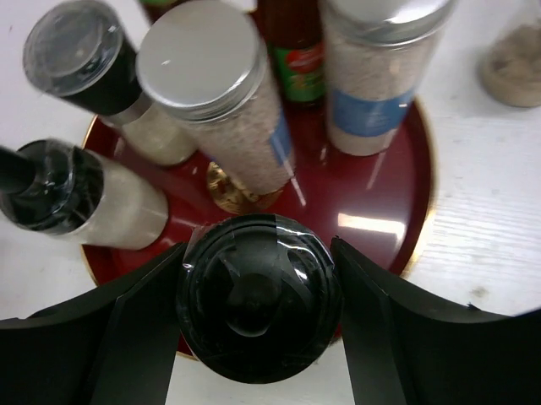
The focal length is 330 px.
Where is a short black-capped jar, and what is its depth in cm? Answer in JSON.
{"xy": [258, 308], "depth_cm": 11.1}
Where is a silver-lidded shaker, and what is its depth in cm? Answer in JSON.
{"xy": [207, 72], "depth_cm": 14.4}
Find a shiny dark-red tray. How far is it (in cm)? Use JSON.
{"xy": [372, 202], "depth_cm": 26.9}
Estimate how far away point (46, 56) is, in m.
0.185
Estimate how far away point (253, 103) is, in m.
0.159
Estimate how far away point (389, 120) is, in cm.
21.6
